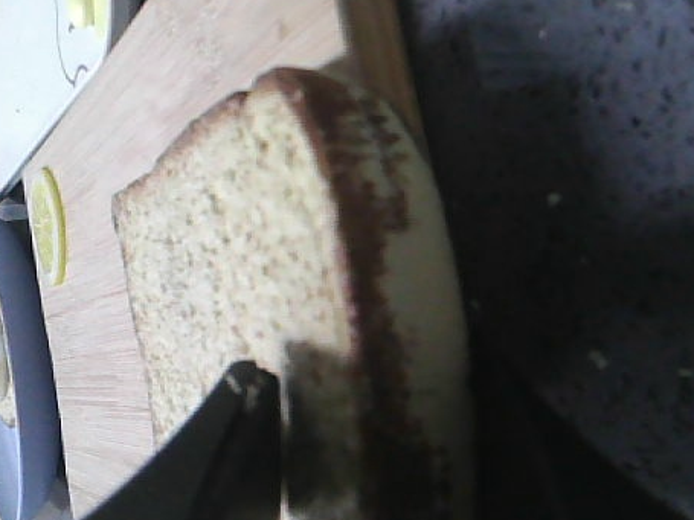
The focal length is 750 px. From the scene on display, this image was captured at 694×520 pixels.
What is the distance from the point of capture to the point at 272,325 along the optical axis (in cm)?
11.9

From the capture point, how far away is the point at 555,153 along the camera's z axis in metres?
0.132

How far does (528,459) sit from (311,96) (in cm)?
5.7

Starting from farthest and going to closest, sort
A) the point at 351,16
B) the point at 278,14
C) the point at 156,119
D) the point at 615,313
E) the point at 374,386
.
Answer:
1. the point at 156,119
2. the point at 278,14
3. the point at 351,16
4. the point at 615,313
5. the point at 374,386

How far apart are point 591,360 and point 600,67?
50mm

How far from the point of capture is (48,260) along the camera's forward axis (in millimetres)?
378

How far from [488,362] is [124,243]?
0.393 feet

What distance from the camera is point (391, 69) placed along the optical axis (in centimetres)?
15.3

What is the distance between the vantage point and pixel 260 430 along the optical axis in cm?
9.4

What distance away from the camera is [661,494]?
0.124m

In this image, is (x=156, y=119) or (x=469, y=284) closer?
(x=469, y=284)

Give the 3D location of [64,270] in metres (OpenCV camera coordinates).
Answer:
(-0.135, 0.005, 0.364)

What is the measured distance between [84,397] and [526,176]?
28.3cm

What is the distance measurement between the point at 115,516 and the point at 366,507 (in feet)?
0.111

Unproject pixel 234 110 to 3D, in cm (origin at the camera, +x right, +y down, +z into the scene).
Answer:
(-1.9, -2.6, 12.7)

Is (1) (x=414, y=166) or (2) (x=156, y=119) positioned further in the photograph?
(2) (x=156, y=119)

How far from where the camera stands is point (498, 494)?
8.7cm

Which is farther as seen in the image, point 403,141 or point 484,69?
point 484,69

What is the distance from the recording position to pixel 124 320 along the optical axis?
0.298 meters

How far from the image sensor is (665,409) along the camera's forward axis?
0.399ft

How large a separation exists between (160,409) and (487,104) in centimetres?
10.3

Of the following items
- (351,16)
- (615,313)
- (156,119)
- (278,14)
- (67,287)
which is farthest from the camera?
(67,287)

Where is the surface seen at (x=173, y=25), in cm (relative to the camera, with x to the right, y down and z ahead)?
(-5.2, -7.0, 22.2)
